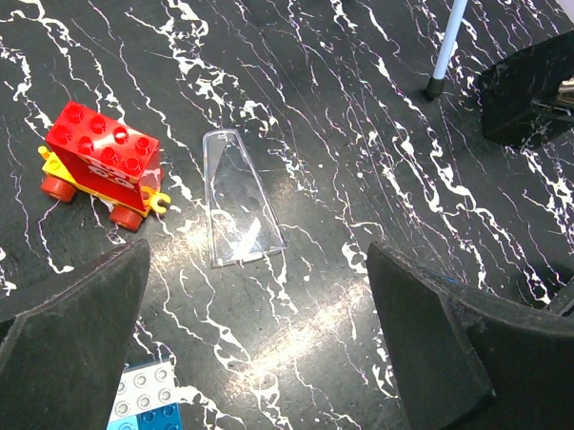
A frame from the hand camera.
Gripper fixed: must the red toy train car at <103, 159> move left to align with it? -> No
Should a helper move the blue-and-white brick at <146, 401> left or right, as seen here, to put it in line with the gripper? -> Right
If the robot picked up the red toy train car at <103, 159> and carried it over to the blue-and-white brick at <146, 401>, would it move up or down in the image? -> Down
